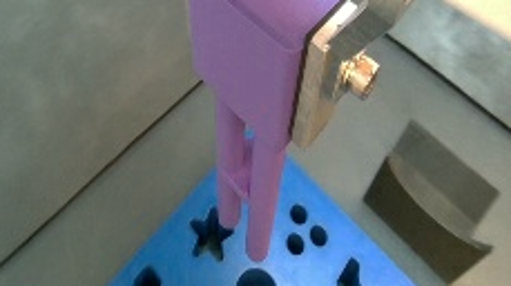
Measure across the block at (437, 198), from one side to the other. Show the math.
Real size ≈ 12.0 cm
Edges: (403, 240), (466, 165)
Apparent size = √((466 - 403)² + (240 - 165)²) = 98 px
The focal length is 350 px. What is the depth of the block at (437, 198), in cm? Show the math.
Depth = focal length × real size / apparent size = 350 × 12.0 / 98 = 42.9 cm
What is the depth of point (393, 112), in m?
0.514
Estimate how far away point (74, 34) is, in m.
0.415
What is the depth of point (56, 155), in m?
0.408
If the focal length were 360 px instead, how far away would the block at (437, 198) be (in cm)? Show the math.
Depth = focal length × real size / apparent size = 360 × 12.0 / 98 = 44.1 cm
